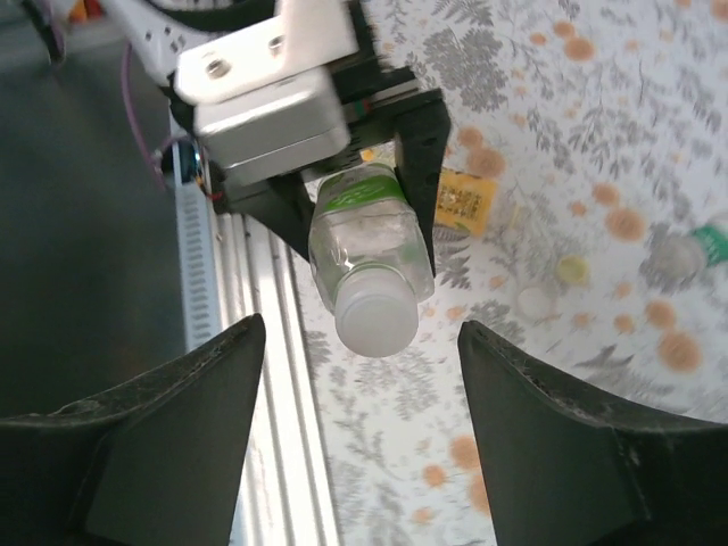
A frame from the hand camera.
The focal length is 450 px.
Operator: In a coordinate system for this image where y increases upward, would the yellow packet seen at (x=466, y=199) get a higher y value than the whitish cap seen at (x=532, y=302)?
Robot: yes
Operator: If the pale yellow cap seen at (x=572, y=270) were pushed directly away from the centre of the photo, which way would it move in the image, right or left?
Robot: right
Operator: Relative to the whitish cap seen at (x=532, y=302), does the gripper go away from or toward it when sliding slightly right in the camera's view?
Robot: toward
